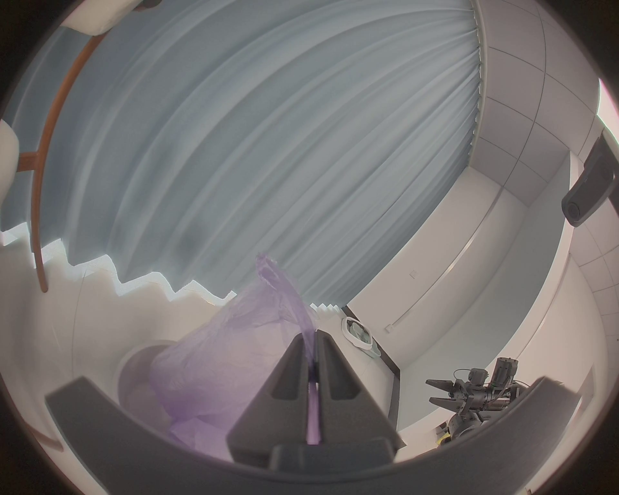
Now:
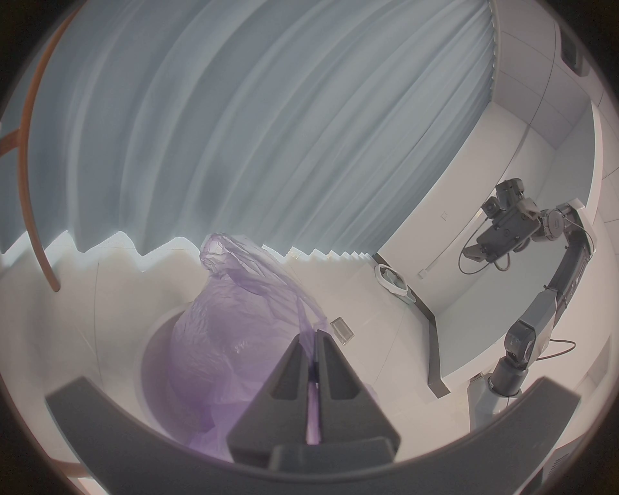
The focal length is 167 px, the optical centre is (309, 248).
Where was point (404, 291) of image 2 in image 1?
[369, 345]
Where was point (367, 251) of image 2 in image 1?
[336, 303]
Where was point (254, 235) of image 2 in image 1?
[223, 282]
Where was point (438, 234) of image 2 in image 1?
[407, 291]
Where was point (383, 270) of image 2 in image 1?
[350, 323]
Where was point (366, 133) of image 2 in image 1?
[334, 204]
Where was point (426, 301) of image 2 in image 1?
[392, 355]
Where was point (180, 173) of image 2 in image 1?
[166, 223]
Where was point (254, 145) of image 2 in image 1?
[230, 212]
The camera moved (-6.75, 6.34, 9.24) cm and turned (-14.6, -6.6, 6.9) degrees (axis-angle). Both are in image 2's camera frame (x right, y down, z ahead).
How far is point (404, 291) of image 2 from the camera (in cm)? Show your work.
In image 1: (369, 345)
Lens distortion: too large to triangulate
Depth ≈ 144.8 cm
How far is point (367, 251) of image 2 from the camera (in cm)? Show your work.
In image 1: (336, 303)
Lens distortion: small
Corrected for the turn = (336, 303) rotated by (14.6, 6.6, -6.9) degrees = (358, 255)
Disparity in x = 358 − 367 = -9 px, too small to triangulate
Depth ≈ 174.1 cm
